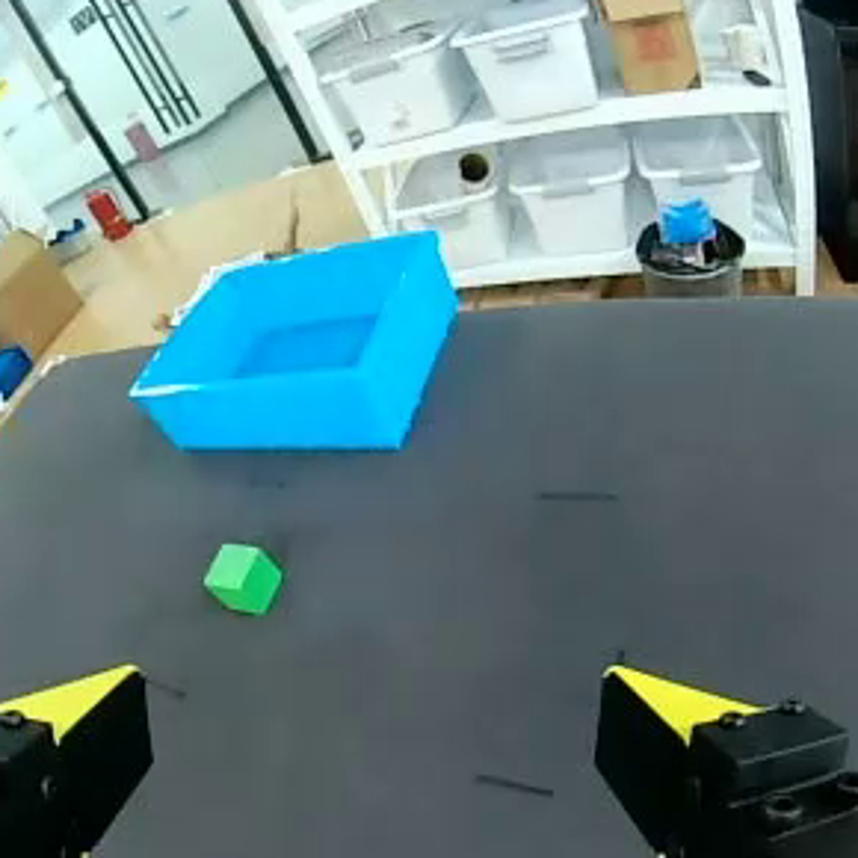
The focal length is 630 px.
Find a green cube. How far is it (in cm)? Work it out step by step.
Position in the image: (244, 578)
Endpoints: (210, 561), (277, 594)
Span in pixels = sqrt((277 - 210)**2 + (594 - 561)**2) = 75 px
Actual span ~ 4.5 cm
Distance = focal length * actual span / span in pixels = 630 * 4.5 / 75 = 37.8 cm
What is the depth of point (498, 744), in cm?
26.1
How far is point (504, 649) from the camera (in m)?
0.293
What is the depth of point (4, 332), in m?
2.913
